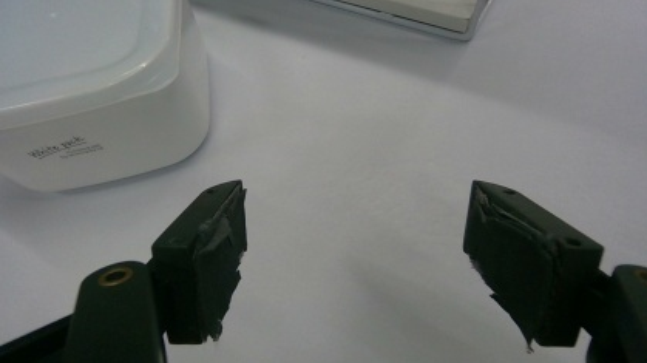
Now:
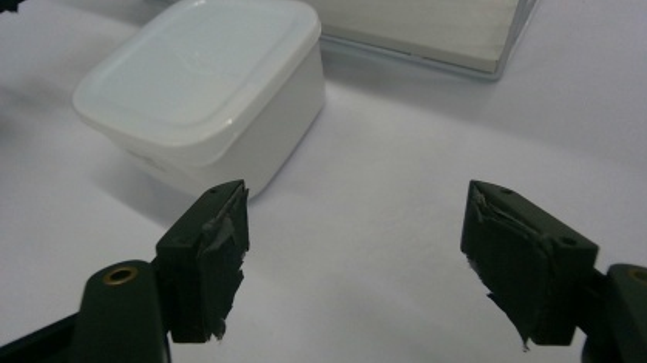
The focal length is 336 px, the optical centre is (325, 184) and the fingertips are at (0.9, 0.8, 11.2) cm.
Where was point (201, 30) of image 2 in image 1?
out of view
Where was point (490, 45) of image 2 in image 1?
[462, 4]
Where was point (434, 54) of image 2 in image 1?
[404, 12]
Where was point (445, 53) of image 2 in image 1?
[415, 10]
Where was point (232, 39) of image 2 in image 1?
out of view
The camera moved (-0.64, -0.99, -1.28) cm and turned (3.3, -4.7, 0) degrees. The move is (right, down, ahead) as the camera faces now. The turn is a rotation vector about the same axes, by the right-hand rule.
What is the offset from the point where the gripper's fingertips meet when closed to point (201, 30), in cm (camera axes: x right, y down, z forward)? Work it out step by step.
In image 1: out of view, so can't triangulate
Depth ≈ 20.8 cm
Right of the camera ≈ -7.8 cm
Down from the camera ≈ -9.7 cm
From the fingertips = (right, down, depth) - fingertips = (-7.8, -9.7, 20.8) - (0.9, 0.8, 11.2) = (-8.7, -10.5, 9.6) cm
Would closing now pinch that exact spot? no
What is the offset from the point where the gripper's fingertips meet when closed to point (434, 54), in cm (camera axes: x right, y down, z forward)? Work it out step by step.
In image 1: (404, 12)
Lens distortion: small
Without the rotation = (404, 12) rotated by (-3.3, 4.7, 0) degrees = (431, 32)
Disparity in y = 32 - 54 = -22 px
Pixels from centre = 32 - 184 = -152 px
Depth = (focal length × move down - pixels from centre × move ahead) / disparity = (336 × (-0.99) - (-152) × (-1.28)) / (-22) = (-332.64 - 194.56) / (-22) = -527.2 / (-22) = 24.0 cm
Right of the camera = (x - centre x) × depth / focal length = (434 - 325) × 24.0 / 336 = 7.8 cm
Down from the camera = (y - centre y) × depth / focal length = (54 - 184) × 24.0 / 336 = -9.3 cm
From the fingertips = (right, down, depth) - fingertips = (7.8, -9.3, 24.0) - (0.9, 0.8, 11.2) = (6.9, -10.1, 12.8) cm
Would closing now pinch that exact spot? no
